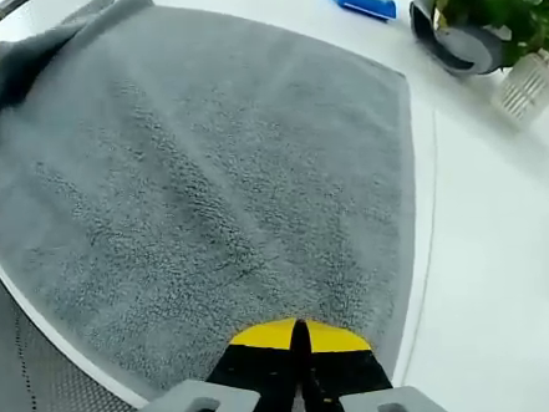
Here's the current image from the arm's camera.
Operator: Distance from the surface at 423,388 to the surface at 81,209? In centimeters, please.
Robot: 22.3 cm
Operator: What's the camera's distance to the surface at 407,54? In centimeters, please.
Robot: 29.6 cm
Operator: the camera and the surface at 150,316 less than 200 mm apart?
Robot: yes
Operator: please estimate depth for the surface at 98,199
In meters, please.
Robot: 0.128 m
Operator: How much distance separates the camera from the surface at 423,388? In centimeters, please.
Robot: 10.7 cm
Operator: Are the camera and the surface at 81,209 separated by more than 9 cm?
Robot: yes
